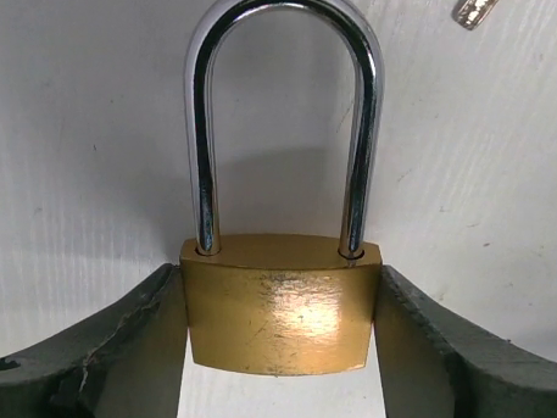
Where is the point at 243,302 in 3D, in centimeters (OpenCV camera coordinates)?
(-1.0, 2.6, 13.3)

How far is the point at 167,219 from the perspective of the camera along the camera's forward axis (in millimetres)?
144

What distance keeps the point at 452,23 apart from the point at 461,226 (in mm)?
69

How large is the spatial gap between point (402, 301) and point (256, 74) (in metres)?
0.066

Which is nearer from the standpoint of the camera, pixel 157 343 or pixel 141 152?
pixel 157 343

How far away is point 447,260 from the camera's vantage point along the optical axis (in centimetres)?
16.9

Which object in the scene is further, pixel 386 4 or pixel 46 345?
pixel 386 4

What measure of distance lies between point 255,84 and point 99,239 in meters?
0.067

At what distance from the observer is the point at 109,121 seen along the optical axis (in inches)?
4.86

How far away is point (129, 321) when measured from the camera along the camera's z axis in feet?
0.312

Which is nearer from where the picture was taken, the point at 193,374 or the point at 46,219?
the point at 46,219

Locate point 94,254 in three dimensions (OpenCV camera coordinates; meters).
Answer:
(-0.057, 0.014, 0.147)

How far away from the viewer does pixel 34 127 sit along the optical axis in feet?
0.400

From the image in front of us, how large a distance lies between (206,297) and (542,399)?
0.328 ft

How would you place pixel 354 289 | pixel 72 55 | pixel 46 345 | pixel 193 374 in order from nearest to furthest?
pixel 46 345 → pixel 72 55 → pixel 354 289 → pixel 193 374

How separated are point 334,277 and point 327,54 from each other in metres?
0.059

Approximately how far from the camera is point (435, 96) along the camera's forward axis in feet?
0.432

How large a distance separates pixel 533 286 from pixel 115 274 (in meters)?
0.156

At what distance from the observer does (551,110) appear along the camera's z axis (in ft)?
0.456

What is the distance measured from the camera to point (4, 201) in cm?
13.3

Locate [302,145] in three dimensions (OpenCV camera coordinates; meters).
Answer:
(0.007, -0.018, 0.135)

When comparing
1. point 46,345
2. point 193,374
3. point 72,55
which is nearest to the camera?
point 46,345

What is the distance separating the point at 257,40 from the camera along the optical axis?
11.7cm
